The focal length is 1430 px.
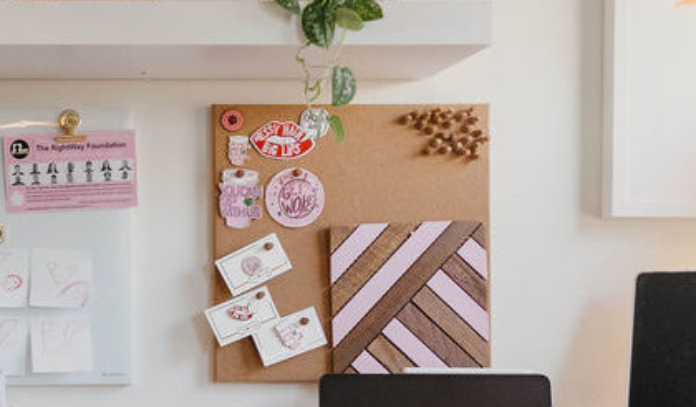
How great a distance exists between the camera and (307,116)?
190cm

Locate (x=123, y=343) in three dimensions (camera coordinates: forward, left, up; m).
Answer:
(1.97, 0.31, -0.19)

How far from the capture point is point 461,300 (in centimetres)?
203

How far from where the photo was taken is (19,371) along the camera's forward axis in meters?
1.94

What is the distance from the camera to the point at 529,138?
207cm

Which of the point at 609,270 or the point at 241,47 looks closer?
the point at 241,47

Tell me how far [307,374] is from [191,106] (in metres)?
0.40

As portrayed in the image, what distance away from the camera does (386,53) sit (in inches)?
71.3

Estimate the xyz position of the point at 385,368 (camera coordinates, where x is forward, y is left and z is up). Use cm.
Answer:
(201, -5, -23)

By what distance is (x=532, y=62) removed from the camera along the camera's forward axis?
2.07 meters

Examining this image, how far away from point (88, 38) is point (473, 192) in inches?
24.8

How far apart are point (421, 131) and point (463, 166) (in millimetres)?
76

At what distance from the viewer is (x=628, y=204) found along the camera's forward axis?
6.77ft

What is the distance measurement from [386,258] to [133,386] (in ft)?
1.29

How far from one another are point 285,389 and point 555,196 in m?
0.47

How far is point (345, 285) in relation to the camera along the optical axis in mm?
2005

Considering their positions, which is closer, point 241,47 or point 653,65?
point 241,47

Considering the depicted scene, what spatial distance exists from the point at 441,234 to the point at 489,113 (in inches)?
7.3

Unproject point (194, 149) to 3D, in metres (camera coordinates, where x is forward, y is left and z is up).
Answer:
(1.99, 0.21, 0.07)

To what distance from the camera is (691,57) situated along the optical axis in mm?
2076
